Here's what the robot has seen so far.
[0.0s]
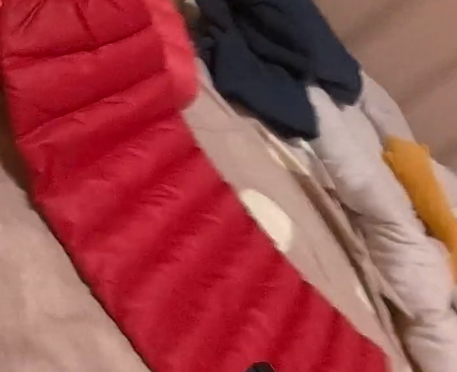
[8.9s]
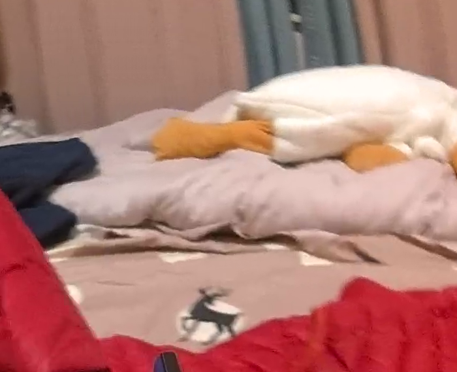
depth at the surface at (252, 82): 1.350 m
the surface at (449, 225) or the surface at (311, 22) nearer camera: The surface at (449, 225)
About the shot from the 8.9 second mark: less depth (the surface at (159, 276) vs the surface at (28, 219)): The surface at (159, 276)
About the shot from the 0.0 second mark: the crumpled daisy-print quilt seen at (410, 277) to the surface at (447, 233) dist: 0.215 m
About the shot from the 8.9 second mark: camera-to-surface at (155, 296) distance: 0.445 m
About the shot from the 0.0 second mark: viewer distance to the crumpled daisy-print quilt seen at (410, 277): 0.498 m
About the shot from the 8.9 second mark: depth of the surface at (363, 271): 0.471 m
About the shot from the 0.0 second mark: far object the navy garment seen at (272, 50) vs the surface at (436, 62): The surface at (436, 62)
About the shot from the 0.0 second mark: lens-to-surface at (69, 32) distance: 0.193 m
